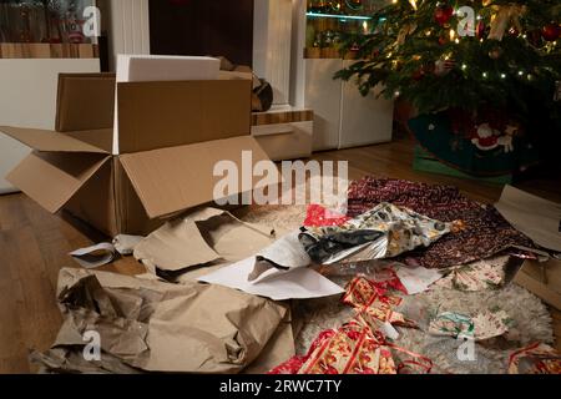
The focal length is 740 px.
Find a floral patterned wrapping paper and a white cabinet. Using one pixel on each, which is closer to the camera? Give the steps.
Floral patterned wrapping paper: pixel (445, 210), depth ≈ 274.9 cm
White cabinet: pixel (343, 109), depth ≈ 403.7 cm
Depths: 274.9 < 403.7
Closer: floral patterned wrapping paper
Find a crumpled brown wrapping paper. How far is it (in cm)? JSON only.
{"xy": [165, 327], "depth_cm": 184.6}
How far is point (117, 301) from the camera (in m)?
1.928
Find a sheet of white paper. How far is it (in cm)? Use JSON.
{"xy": [274, 283], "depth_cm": 201.0}
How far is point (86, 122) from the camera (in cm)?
260.9
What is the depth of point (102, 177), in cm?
237.3
